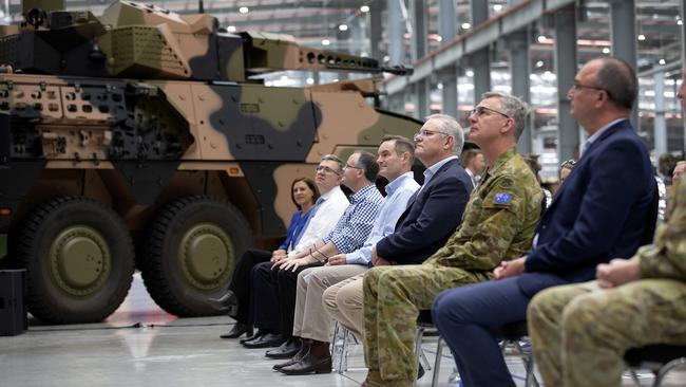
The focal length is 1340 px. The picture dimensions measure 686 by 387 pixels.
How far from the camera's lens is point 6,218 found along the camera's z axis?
11344mm

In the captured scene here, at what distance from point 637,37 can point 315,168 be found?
18.3 feet

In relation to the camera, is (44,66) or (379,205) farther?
(44,66)

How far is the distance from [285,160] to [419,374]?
6.24 metres

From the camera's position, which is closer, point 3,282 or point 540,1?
point 3,282

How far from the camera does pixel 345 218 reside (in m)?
8.07

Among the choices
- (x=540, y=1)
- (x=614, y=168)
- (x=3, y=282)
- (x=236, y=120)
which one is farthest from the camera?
(x=540, y=1)

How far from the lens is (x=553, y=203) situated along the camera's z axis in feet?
16.0

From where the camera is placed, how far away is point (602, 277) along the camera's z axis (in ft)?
13.4

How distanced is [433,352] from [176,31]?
5.73 meters

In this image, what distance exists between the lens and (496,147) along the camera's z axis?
579 cm

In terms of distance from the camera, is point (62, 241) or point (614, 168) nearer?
point (614, 168)

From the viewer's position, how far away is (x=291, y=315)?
27.7ft

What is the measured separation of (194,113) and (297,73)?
17.5 m

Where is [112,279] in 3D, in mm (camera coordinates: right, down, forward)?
(-2063, 769, 11992)

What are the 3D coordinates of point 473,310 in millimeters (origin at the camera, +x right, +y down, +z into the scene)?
(467, 418, 4805)

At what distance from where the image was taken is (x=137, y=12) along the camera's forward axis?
1324 centimetres

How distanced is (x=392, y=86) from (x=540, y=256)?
2577 cm

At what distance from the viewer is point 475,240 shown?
564cm

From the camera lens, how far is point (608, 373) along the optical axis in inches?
148

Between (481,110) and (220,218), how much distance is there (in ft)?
23.4

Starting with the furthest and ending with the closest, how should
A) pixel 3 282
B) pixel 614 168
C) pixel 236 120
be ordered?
1. pixel 236 120
2. pixel 3 282
3. pixel 614 168

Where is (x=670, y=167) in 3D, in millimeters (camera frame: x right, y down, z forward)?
(2660, -210, 10883)
